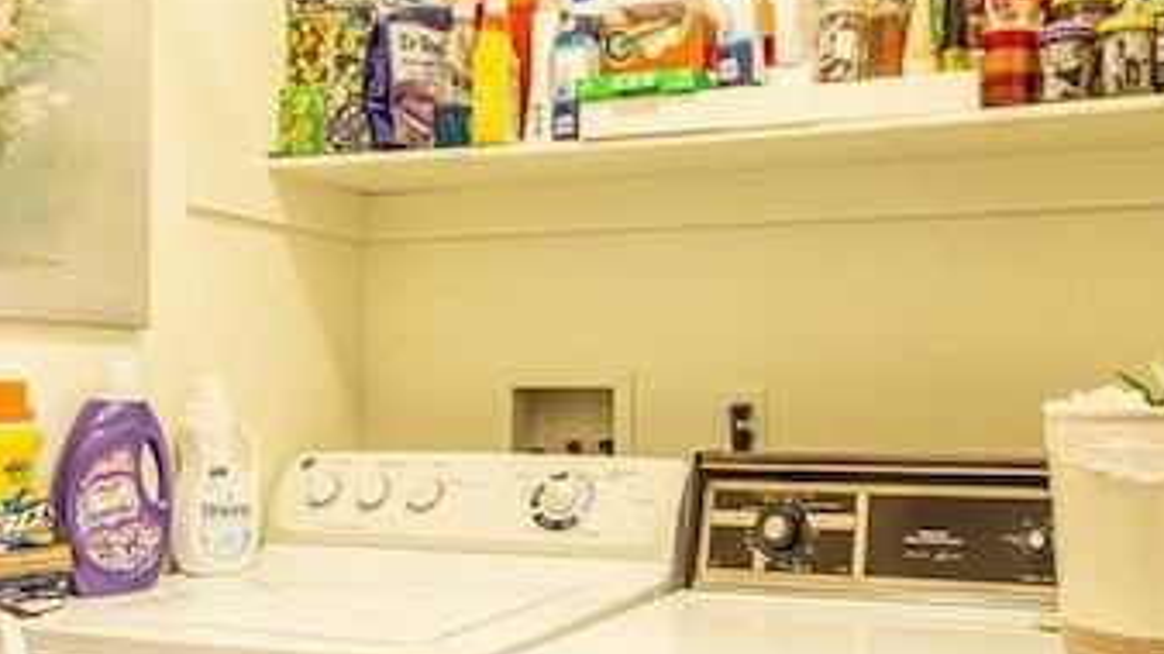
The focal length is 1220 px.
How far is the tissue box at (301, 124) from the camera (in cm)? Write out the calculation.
Edge pixels: (300, 82), (300, 156)
Actual size ≈ 12.0 cm
Size in pixels = 156 − 82 = 74 px
Distance from the camera = focal length × actual size / size in pixels = 1220 × 12.0 / 74 = 197.8 cm
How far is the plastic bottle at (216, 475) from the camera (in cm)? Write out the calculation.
Edge pixels: (217, 377), (216, 575)
Actual size ≈ 27.6 cm
Size in pixels = √((217 − 216)² + (575 − 377)²) = 198 px
Distance from the camera = focal length × actual size / size in pixels = 1220 × 27.6 / 198 = 170.1 cm
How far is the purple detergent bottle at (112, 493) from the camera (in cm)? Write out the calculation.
Edge pixels: (112, 362), (112, 596)
Actual size ≈ 29.9 cm
Size in pixels = 596 − 362 = 234 px
Distance from the camera = focal length × actual size / size in pixels = 1220 × 29.9 / 234 = 155.9 cm
